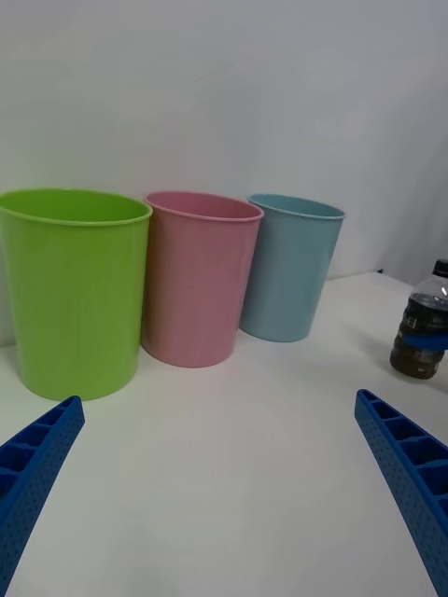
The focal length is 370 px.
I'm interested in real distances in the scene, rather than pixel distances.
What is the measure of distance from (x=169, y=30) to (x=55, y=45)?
0.489 feet

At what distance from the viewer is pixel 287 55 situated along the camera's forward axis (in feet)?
1.955

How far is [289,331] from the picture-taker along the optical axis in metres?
0.621

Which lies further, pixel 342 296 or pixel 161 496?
pixel 342 296

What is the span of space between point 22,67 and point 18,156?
0.095 meters

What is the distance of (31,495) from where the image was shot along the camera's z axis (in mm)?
105

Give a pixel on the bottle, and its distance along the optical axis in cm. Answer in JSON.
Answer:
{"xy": [423, 322], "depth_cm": 54.0}

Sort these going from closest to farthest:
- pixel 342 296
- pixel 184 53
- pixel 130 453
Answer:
pixel 130 453 → pixel 184 53 → pixel 342 296

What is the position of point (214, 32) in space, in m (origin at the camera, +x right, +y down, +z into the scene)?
(-0.012, -0.377, 0.510)

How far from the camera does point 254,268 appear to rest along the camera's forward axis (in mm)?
598

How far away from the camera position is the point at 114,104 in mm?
476

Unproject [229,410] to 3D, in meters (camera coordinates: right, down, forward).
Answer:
(0.008, 0.135, 0.449)

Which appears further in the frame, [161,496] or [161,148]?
[161,148]

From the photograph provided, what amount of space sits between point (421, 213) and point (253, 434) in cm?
96.9

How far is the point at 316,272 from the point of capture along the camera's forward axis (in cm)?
58.4

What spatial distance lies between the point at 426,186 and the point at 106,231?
1.008 meters

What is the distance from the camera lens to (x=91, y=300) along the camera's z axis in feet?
1.267

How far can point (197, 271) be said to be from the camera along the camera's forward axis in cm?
46.0
